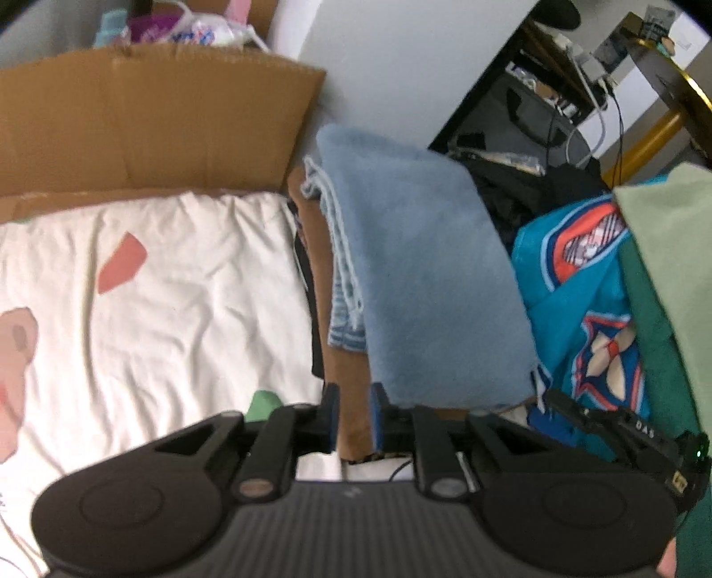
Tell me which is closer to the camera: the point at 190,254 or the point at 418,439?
the point at 418,439

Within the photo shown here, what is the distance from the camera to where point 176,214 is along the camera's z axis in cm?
33.6

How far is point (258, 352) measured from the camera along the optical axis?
310 mm

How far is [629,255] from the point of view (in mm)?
308

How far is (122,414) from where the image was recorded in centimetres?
22.8

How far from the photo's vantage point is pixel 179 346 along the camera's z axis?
0.283m

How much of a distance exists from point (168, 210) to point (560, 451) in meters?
0.410

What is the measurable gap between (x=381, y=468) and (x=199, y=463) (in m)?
0.291

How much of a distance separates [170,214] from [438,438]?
375mm

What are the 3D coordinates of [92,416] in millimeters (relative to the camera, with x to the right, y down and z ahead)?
(-248, 114, 211)

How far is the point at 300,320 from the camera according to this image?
1.139 feet

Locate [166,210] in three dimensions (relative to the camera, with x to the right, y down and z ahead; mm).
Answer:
(-229, -100, 331)

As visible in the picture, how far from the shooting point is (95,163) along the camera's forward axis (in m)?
0.286

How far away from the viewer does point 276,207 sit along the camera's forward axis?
16.12 inches

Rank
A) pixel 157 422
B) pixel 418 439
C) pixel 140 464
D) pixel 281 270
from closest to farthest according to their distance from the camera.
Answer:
pixel 140 464
pixel 418 439
pixel 157 422
pixel 281 270

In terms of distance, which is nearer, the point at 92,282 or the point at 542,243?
the point at 92,282

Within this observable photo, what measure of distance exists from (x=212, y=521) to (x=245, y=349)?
279mm

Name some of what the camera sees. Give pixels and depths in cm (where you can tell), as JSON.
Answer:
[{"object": "white printed bedsheet", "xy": [156, 289], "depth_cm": 29.6}, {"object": "folded light-blue denim garment", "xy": [423, 276]}, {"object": "brown garment", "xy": [349, 369]}, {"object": "teal patterned garment", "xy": [579, 289]}]
